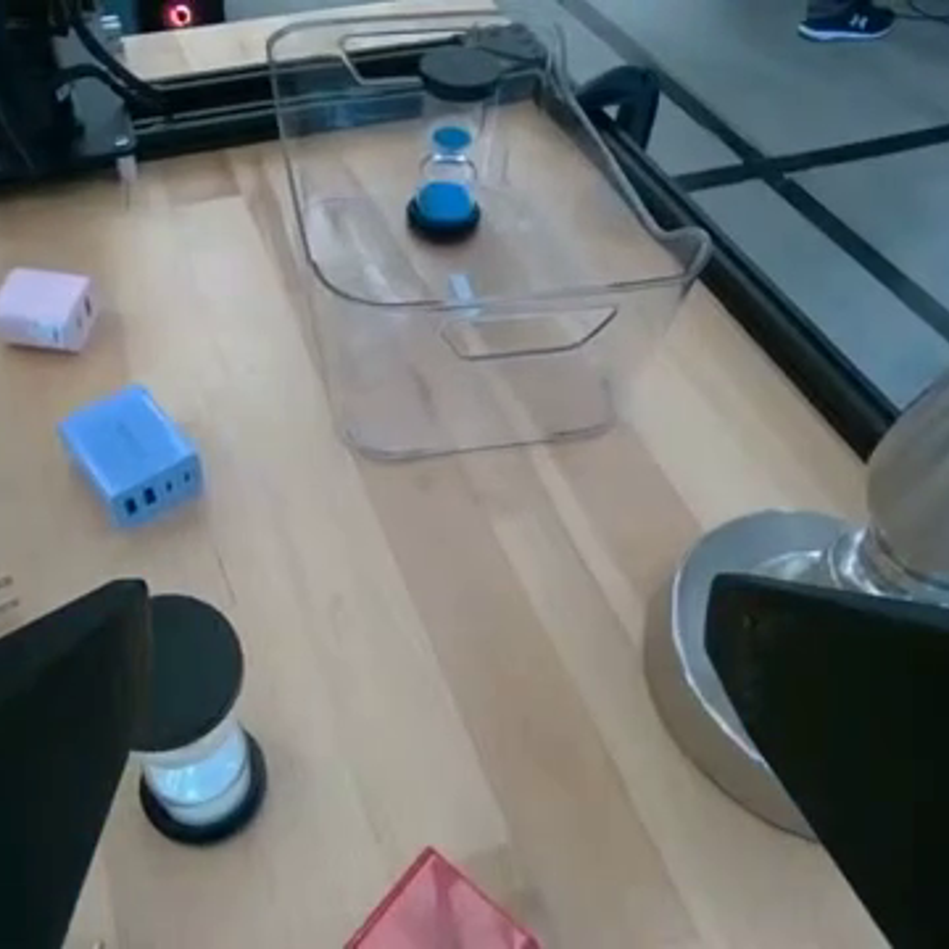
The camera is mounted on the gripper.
delta to the black-capped sand timer at (191,718) (gripper frame) (meters; positive means right and up and forward):
-0.057, -0.090, 0.100
